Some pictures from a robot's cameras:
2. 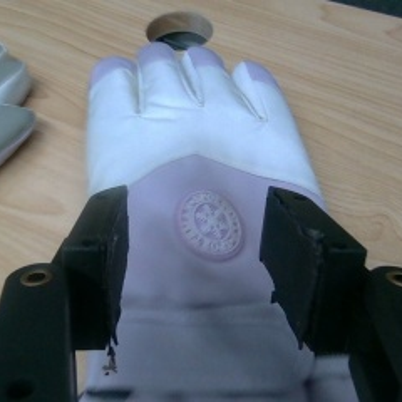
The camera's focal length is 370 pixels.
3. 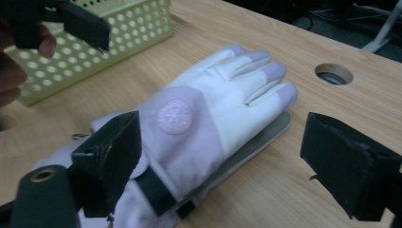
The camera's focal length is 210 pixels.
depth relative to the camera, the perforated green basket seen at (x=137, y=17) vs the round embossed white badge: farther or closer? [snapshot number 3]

farther

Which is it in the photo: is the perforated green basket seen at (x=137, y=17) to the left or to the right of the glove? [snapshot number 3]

left

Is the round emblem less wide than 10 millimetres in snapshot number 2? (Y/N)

N

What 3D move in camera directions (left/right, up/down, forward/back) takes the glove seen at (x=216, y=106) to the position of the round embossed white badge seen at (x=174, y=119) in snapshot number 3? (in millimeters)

34 to the left, 11 down, 13 back

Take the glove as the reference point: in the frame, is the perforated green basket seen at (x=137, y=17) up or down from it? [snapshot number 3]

up

